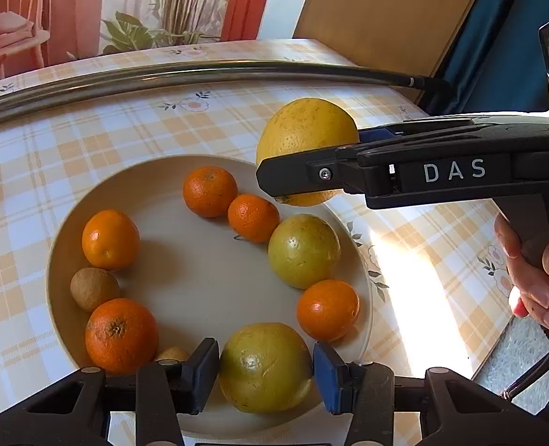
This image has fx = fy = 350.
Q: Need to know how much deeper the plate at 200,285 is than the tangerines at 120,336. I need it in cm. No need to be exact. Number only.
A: 7
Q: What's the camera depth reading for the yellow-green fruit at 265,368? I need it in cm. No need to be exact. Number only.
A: 13
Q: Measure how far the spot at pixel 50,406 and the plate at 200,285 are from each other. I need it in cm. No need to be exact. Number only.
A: 15
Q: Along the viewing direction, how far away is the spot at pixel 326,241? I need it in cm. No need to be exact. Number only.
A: 21
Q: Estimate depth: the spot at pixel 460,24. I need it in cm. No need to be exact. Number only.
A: 58
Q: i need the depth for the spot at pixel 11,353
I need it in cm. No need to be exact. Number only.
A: 15
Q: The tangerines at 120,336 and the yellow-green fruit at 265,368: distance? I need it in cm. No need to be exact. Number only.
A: 7
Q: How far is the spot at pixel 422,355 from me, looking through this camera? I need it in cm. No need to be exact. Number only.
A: 23
